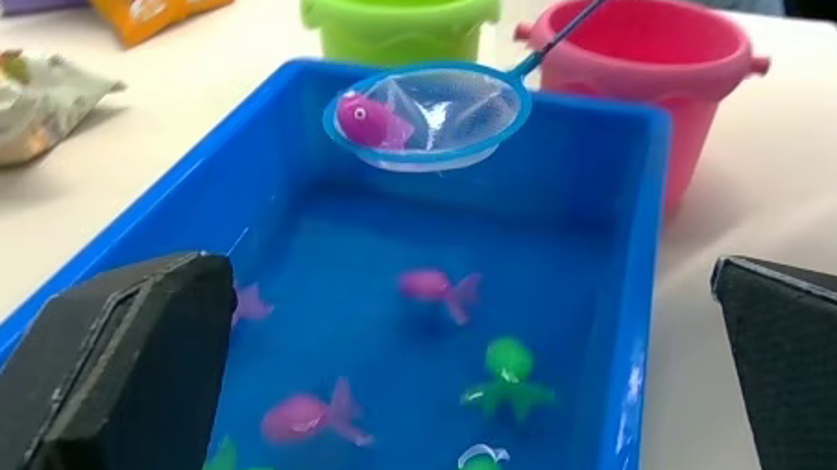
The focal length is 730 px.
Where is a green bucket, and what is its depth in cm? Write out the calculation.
Location: (388, 21)
Edge pixels: (302, 9), (499, 9)
Size in the image = 499 - 302 = 197 px
Actual size ~ 10.7 cm
Depth = focal length * actual size / size in the image = 730 * 10.7 / 197 = 39.6 cm
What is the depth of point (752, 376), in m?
0.090
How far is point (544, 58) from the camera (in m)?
0.336
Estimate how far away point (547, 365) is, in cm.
28.3
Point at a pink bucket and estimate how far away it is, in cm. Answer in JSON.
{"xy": [664, 52], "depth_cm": 37.3}
